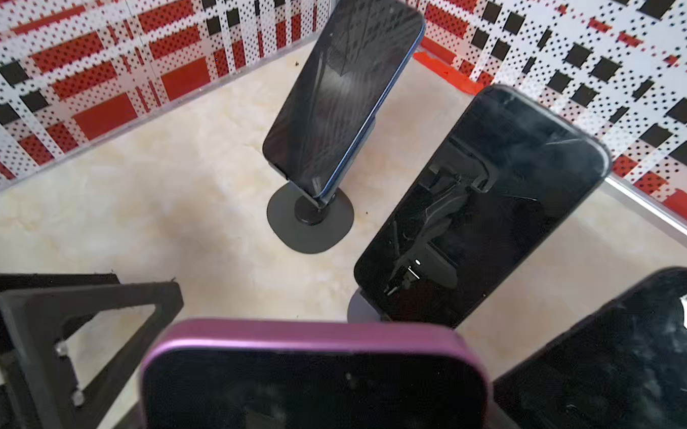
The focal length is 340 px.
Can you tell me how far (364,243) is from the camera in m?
0.332

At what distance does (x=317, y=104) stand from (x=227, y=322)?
0.224 metres

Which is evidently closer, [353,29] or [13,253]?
[353,29]

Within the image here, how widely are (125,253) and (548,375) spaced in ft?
1.076

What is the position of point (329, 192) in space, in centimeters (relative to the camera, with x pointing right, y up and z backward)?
(-1.2, 1.7, -27.6)

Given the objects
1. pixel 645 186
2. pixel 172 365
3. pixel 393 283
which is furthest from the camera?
pixel 645 186

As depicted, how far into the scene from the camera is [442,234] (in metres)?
0.213

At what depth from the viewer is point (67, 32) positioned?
0.324 metres

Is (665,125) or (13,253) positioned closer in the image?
(13,253)

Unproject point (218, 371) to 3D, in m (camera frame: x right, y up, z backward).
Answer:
(-0.024, -0.028, -0.064)

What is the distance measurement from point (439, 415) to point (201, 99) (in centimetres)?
42.8

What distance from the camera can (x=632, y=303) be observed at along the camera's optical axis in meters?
0.168

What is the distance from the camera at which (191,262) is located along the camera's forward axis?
0.989 ft

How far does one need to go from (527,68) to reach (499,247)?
35.1 centimetres

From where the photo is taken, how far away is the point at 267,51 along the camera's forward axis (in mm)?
532

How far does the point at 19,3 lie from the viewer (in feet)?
0.933

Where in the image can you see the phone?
[311, 410]

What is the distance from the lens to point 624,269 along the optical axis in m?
0.348
